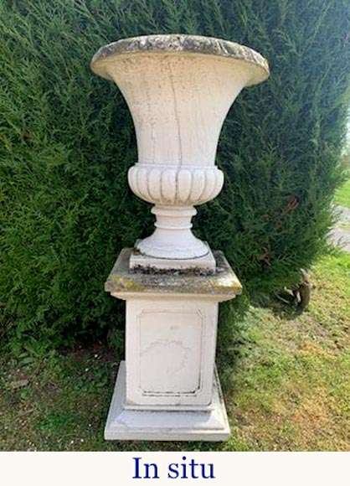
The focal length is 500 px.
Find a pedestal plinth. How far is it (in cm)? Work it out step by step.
Position in the image: (170, 353)
Edge pixels: (165, 438), (175, 271)
Apparent size = sqrt((175 - 165)**2 + (438 - 271)**2) = 167 px
Real size ~ 66.0 cm
Distance from the camera = focal length * real size / apparent size = 500 * 66.0 / 167 = 197.6 cm
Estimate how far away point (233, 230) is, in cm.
227.8
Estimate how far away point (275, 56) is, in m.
2.104
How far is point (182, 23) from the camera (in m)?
2.071
